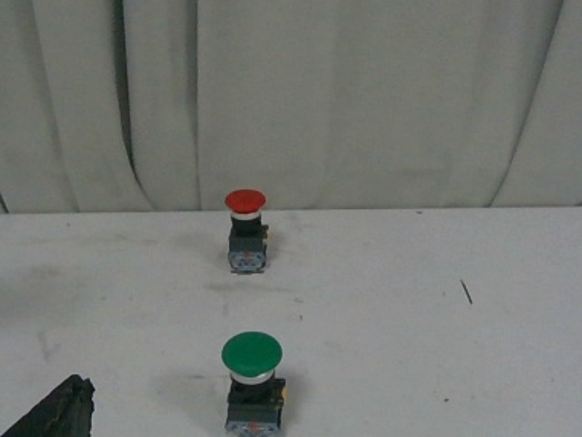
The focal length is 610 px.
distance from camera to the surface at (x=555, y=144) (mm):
654
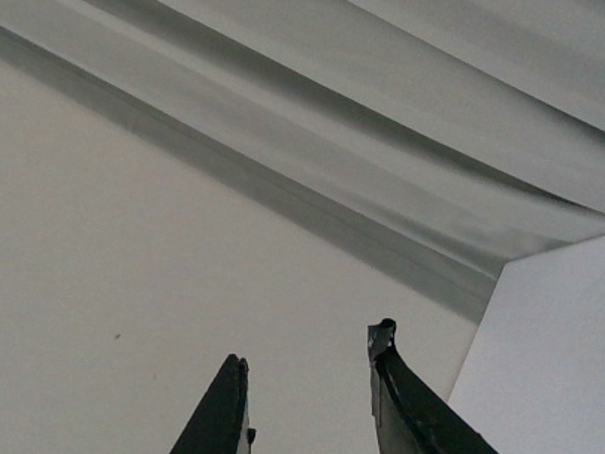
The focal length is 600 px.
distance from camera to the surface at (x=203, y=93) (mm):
655
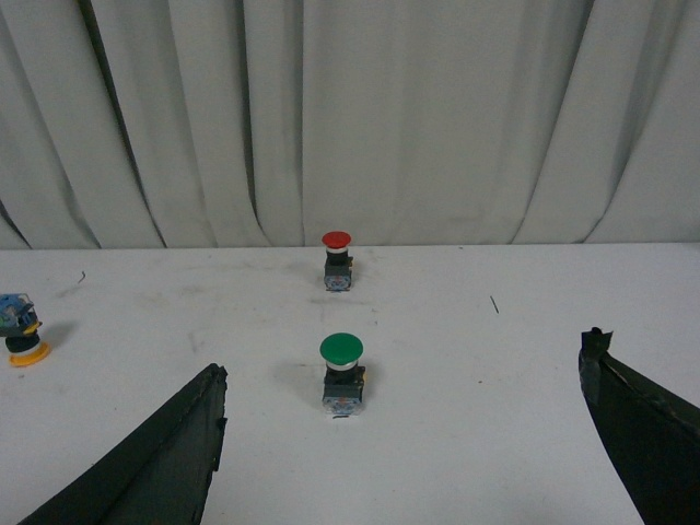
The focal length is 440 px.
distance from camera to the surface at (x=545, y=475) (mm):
361
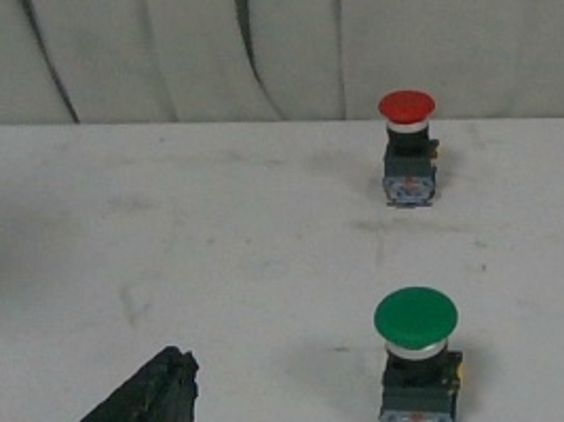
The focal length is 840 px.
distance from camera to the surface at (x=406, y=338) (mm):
374
